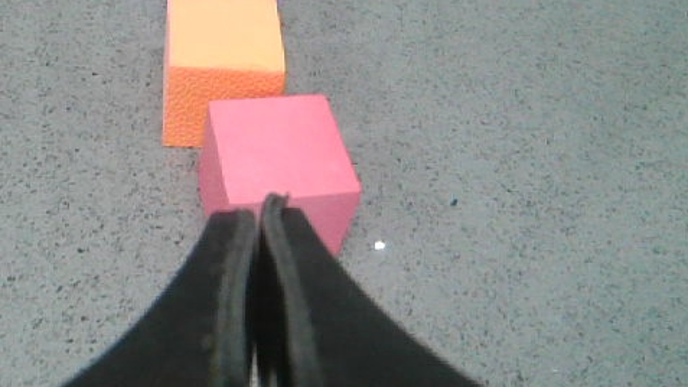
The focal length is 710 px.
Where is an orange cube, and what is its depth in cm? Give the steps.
Location: (222, 48)
Edge pixels: (164, 67), (285, 71)
Apparent span = √((285 − 164)² + (71 − 67)²) = 121 px
True span ≈ 5.9 cm
Distance from the camera = focal length × true span ÷ apparent span = 710 × 5.9 ÷ 121 = 34.6 cm
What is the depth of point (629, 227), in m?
0.383
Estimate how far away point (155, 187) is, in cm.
36.1
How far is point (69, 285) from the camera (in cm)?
31.7
